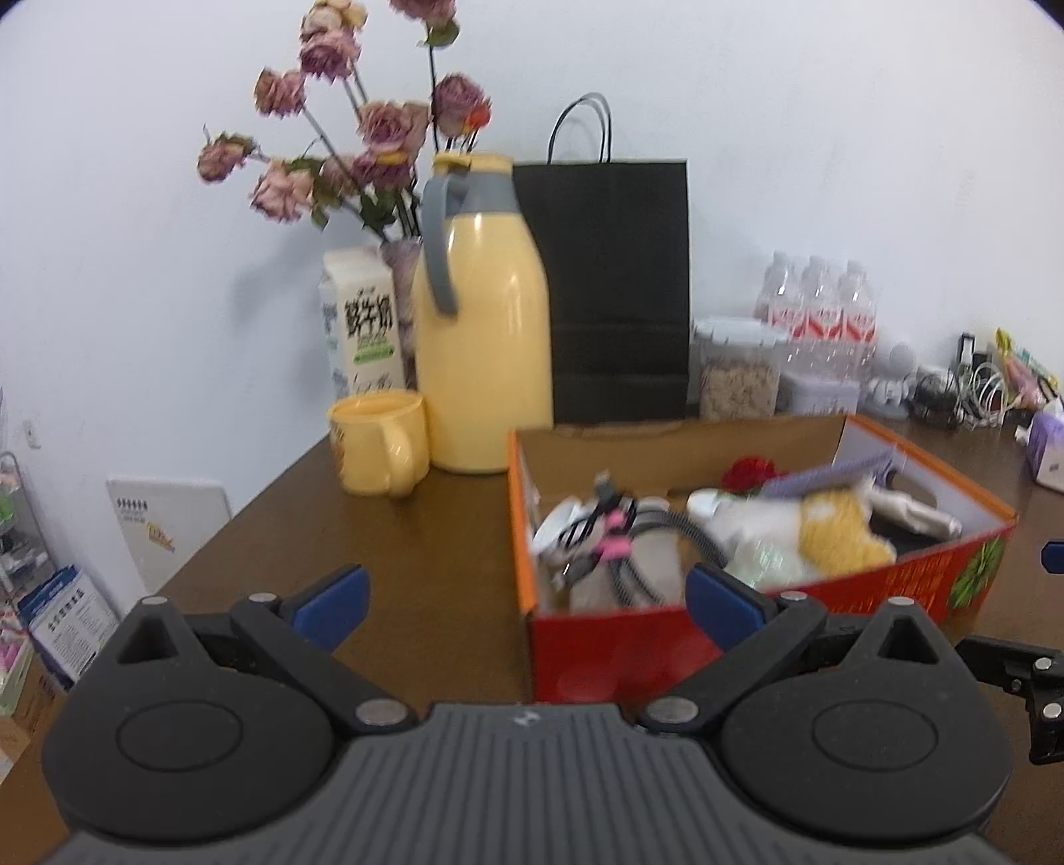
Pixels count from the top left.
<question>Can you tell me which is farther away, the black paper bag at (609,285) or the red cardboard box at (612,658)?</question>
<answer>I'd go with the black paper bag.</answer>
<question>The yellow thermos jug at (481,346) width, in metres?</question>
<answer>Somewhere near 0.132 m.</answer>
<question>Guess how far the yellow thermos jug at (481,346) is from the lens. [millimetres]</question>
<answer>452 mm, roughly.</answer>
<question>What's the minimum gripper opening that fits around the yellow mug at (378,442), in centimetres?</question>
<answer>I'd estimate 9.3 cm.</answer>
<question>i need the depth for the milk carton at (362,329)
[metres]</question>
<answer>It's about 0.535 m away.</answer>
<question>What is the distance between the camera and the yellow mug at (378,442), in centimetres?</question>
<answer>It's roughly 43.0 cm from the lens.</answer>
